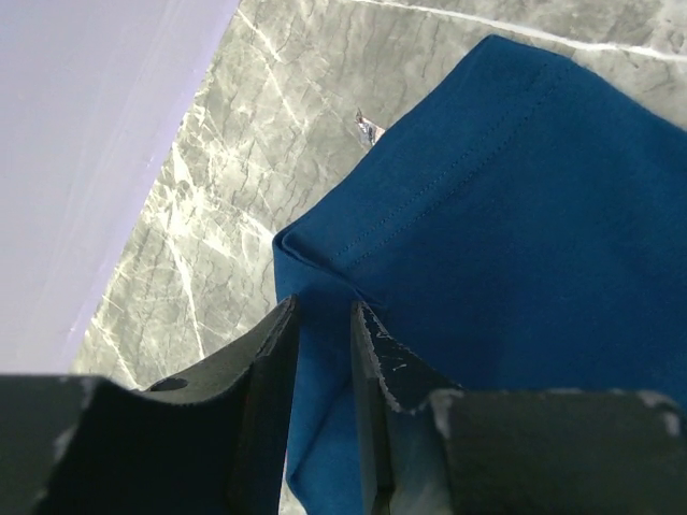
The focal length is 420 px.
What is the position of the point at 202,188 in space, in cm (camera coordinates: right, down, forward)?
(-6.5, -3.2, 19.3)

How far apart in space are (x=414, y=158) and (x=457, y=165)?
0.01 metres

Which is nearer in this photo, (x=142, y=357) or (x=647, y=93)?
(x=647, y=93)

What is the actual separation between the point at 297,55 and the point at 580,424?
0.567ft

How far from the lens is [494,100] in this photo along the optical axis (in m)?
0.13

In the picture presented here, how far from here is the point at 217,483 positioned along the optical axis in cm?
6.4

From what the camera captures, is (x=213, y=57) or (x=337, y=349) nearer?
(x=337, y=349)

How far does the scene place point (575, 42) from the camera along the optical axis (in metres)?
0.13

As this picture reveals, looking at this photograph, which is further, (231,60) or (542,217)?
(231,60)

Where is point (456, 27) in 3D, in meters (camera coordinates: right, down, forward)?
(0.038, -0.078, 0.142)

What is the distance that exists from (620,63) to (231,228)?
151 mm

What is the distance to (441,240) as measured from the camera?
13.8cm

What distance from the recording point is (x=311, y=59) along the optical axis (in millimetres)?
168

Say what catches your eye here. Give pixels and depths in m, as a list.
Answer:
- sleeve [504, 214]: 0.130 m
- small pale scrap [368, 128]: 0.156 m

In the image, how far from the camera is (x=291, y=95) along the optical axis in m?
0.17

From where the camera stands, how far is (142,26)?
168mm

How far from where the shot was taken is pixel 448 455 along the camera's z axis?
3.2 centimetres

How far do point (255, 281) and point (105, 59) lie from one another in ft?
0.35
